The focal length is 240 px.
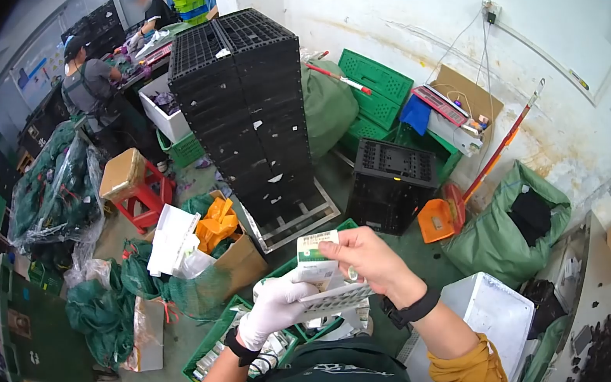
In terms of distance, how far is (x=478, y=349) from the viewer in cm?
21.3

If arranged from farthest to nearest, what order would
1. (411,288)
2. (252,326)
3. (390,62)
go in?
(390,62) > (252,326) > (411,288)

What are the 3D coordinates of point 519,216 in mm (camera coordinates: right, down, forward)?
(1234, 127, 961)

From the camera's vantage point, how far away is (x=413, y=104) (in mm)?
1175

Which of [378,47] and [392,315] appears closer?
[392,315]

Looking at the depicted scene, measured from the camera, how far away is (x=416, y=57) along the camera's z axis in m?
1.18

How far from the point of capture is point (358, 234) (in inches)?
11.95

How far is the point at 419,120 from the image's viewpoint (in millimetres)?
1162

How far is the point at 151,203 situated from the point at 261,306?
1551mm

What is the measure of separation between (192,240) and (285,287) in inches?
31.08

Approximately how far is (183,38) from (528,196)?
1.97 meters

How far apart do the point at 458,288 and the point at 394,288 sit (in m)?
0.77

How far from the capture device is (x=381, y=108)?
154.8 centimetres

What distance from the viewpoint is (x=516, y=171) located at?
95.9 centimetres

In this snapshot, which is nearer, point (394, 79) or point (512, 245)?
point (512, 245)

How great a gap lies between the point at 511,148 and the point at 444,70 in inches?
23.69

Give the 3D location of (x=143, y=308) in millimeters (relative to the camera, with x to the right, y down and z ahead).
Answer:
(-983, 671, 1047)

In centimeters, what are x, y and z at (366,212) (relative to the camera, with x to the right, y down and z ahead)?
(42.0, 14.6, 159.7)

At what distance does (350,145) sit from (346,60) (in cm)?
67.5

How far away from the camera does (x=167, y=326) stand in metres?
1.22

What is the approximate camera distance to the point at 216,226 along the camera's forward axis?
3.254 ft

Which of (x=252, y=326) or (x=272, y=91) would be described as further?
(x=272, y=91)

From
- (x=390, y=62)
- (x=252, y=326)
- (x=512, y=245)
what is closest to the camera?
(x=252, y=326)
